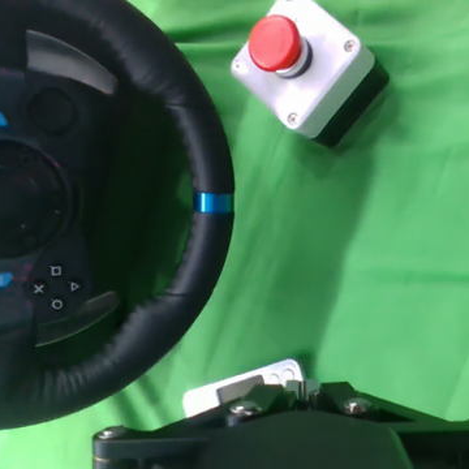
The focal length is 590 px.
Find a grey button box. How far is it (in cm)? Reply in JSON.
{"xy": [310, 68], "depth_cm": 38.3}
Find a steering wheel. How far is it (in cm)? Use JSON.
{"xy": [8, 196], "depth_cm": 34.8}
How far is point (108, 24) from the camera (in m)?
0.347
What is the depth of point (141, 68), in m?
0.357
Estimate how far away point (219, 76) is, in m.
0.486
